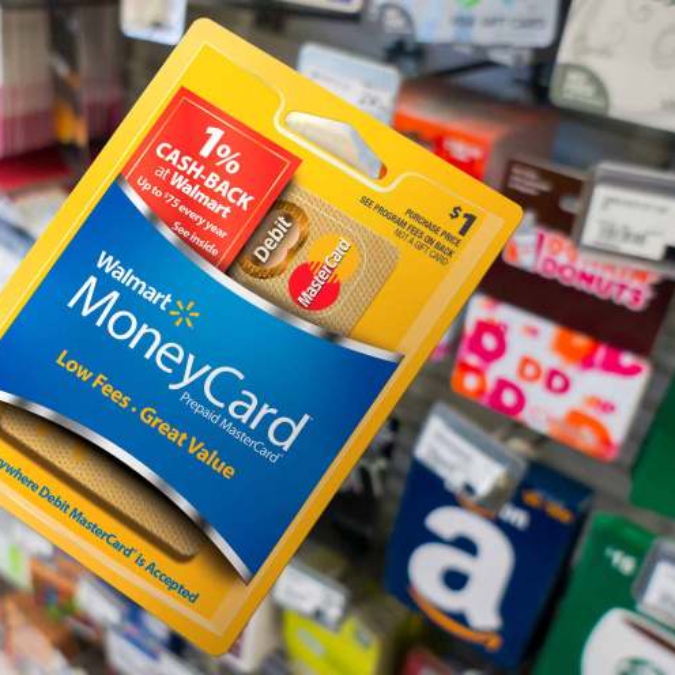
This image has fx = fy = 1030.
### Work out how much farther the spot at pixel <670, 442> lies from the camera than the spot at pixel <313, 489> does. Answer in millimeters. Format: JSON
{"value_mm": 84}

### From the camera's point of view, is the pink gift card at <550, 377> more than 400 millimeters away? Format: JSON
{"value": true}

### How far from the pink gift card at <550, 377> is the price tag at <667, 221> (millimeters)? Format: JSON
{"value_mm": 111}

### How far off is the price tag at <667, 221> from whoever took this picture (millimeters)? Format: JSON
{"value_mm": 407}

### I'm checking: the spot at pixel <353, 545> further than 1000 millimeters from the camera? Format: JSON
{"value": false}

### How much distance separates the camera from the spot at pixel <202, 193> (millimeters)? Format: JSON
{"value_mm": 385}

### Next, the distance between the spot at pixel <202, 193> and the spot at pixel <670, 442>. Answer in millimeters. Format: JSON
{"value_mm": 252}

